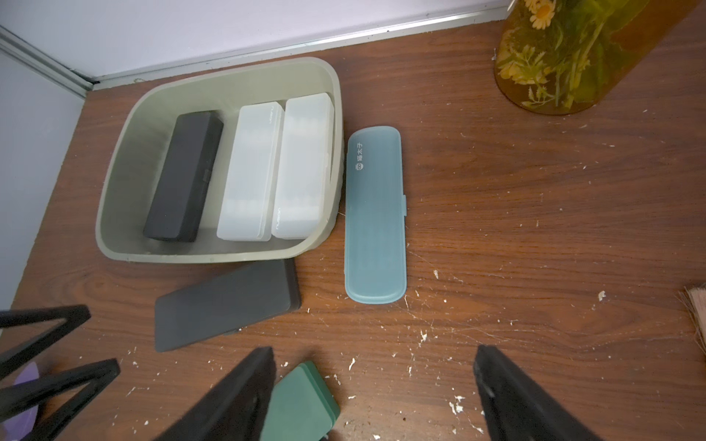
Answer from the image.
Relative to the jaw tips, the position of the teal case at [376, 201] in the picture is higher.
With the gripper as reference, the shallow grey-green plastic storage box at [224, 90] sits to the left.
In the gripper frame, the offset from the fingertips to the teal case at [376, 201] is 1.8 cm to the right, 3.2 cm down and 23.1 cm forward.
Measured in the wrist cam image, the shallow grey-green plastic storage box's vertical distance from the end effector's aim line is 8.6 cm up.
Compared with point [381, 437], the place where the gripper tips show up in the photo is higher.
